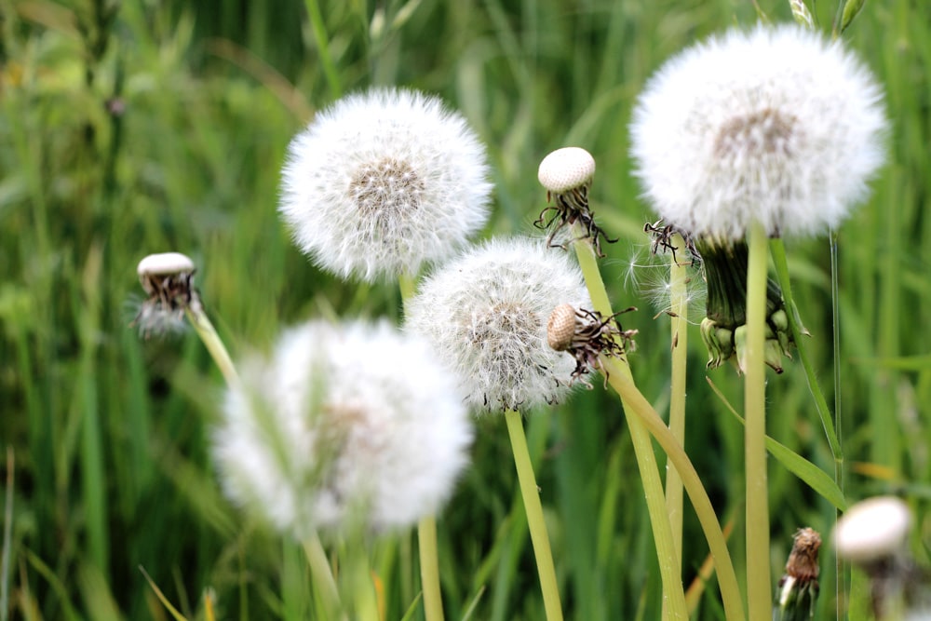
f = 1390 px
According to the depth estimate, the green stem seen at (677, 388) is 28.0 centimeters from the camera.
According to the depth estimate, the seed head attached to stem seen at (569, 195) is 27.8 centimeters from the camera.
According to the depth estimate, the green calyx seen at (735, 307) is 27.9 centimeters from the camera.
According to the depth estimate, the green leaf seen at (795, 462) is 27.5 centimeters from the camera.
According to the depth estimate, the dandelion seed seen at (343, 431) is 24.0 centimeters from the camera.
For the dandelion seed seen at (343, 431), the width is 4.4 centimeters.
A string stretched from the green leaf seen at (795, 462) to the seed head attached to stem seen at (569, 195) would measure 6.9 centimeters.
